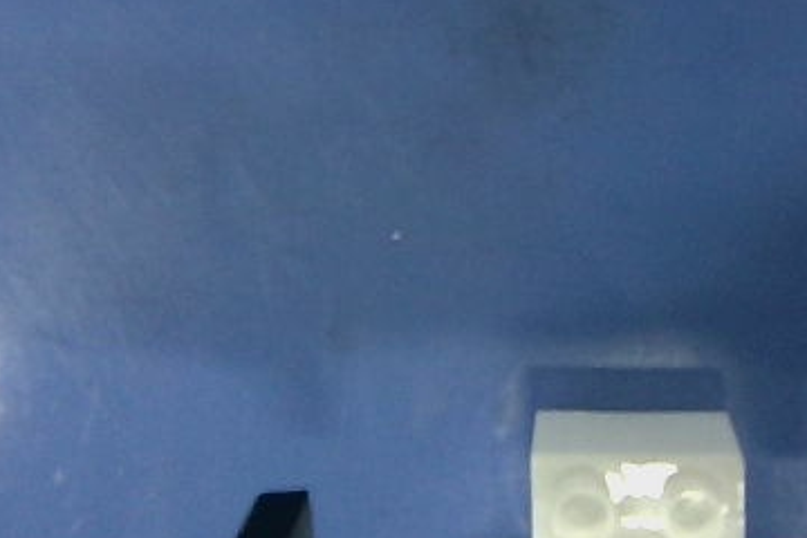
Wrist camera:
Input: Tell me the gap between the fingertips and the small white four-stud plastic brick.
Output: 0.015 m.
